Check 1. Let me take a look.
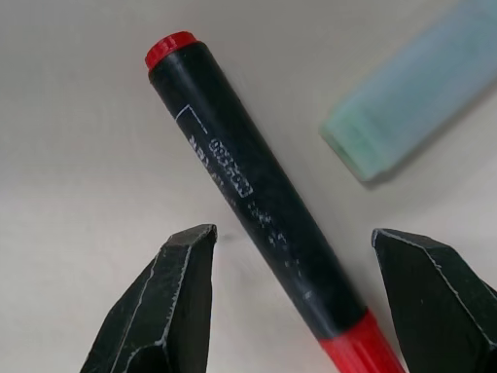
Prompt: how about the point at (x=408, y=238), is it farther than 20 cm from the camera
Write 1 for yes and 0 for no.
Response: 0

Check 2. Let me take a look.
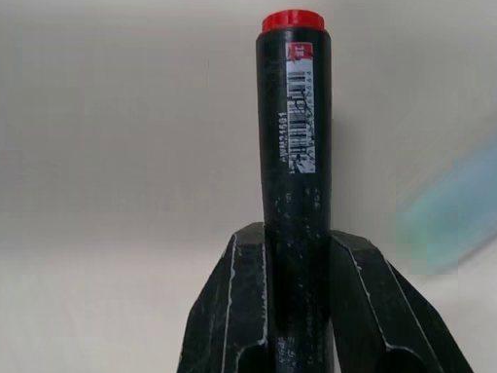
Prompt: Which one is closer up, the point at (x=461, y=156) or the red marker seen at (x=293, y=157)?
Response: the red marker seen at (x=293, y=157)

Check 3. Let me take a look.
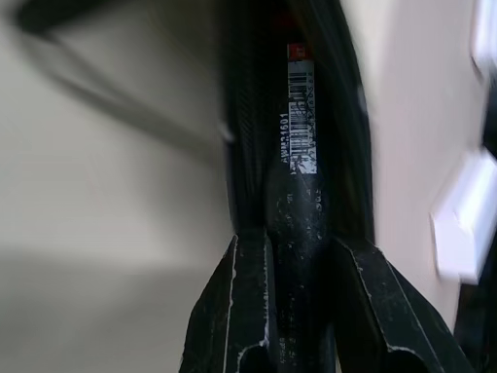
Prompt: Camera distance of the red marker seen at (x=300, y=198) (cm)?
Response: approximately 9.0 cm

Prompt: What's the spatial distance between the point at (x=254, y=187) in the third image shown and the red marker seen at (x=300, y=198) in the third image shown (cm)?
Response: approximately 1.3 cm

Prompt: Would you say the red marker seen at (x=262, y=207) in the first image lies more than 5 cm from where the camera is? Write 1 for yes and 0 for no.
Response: 1

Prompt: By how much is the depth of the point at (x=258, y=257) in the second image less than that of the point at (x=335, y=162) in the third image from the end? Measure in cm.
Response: 4.3 cm

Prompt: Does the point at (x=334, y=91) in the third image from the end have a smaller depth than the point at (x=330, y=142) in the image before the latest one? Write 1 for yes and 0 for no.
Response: 0

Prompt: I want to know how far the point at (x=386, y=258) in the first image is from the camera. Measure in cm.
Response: approximately 10.3 cm

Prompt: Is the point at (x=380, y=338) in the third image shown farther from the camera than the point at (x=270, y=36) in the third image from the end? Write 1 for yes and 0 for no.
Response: 0

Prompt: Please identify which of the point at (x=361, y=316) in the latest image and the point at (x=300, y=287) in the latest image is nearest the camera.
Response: the point at (x=361, y=316) in the latest image

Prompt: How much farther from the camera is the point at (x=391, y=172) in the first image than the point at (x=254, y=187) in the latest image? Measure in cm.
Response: 2.3 cm

